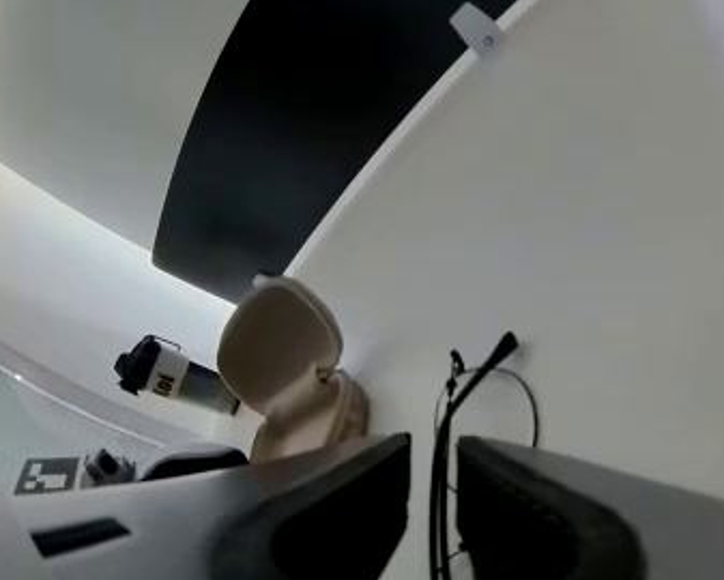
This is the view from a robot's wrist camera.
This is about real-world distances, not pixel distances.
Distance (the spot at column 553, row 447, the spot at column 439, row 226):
6.6 in
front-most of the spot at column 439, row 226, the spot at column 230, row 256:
The spot at column 439, row 226
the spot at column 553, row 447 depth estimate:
3.7 in
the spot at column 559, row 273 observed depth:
4.7 in
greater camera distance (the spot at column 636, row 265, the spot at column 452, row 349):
The spot at column 452, row 349
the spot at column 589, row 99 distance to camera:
5.5 in
